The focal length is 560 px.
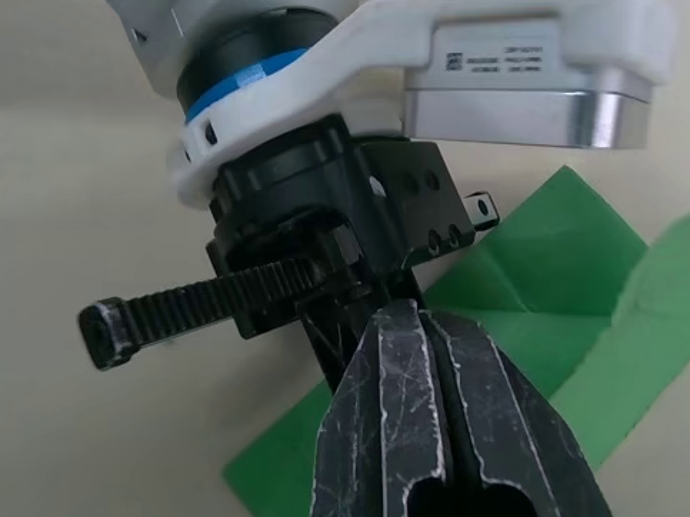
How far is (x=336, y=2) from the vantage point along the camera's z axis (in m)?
0.126

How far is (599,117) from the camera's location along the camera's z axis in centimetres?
8.4

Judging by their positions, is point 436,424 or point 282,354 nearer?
point 436,424

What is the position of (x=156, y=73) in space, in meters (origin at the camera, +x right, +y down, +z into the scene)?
(-0.045, -0.044, 0.135)

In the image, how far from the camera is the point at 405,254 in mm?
114

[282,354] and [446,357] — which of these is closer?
[446,357]

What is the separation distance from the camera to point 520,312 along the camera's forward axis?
17.1 cm

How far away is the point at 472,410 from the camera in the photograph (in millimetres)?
64

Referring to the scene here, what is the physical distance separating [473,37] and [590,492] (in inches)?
2.74

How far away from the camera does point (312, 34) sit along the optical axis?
0.401 feet

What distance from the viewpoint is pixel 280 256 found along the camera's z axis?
0.398ft

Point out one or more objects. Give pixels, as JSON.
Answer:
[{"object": "creased bright green paper sheet", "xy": [597, 296]}]

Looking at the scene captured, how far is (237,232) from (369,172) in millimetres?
30

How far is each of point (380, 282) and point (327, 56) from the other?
0.046 meters

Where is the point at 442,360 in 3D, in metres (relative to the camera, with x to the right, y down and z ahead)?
(0.013, 0.014, 0.074)

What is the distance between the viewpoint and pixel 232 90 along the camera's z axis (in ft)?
0.386

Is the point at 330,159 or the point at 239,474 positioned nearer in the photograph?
the point at 330,159

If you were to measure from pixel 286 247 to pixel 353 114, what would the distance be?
1.26 inches
